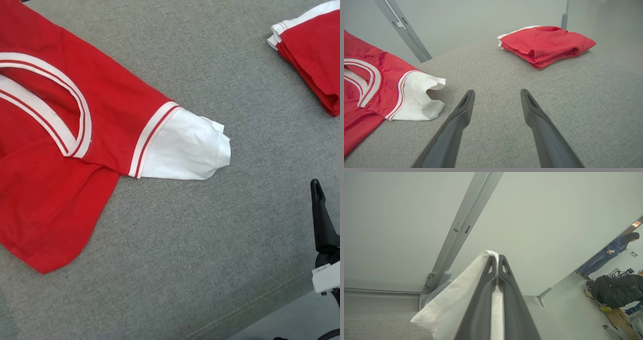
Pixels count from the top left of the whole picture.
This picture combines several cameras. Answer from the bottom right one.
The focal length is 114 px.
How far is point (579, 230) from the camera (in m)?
0.640
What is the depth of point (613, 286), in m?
2.014
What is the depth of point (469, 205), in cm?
36.8
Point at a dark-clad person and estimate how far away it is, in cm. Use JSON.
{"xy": [614, 291], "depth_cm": 196.2}
